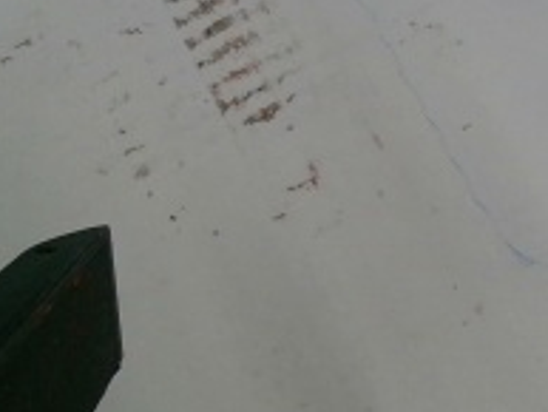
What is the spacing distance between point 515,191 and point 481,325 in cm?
5.8

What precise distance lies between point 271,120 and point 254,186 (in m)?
0.029

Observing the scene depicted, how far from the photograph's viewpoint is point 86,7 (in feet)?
0.890

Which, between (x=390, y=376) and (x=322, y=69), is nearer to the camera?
(x=390, y=376)

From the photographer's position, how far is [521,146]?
25.5 cm

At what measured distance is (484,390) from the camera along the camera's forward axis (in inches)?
8.93

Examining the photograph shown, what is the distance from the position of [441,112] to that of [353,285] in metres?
0.084

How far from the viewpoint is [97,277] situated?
3.56 inches

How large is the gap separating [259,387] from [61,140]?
12.6 cm

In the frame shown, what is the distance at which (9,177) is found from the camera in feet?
0.817

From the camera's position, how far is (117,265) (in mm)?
239

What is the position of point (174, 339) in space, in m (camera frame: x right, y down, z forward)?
(-0.036, 0.050, 0.232)

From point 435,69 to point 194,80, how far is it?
0.339ft

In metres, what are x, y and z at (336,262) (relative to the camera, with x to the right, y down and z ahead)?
(0.025, 0.022, 0.240)

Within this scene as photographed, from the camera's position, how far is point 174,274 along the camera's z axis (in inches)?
9.39

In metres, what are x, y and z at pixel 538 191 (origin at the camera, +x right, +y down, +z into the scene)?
(0.110, -0.006, 0.250)

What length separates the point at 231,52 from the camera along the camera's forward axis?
265mm

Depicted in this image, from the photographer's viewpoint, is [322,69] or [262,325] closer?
[262,325]

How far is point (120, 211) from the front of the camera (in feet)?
0.805

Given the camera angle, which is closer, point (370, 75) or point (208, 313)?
point (208, 313)

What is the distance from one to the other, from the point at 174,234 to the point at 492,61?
156 millimetres
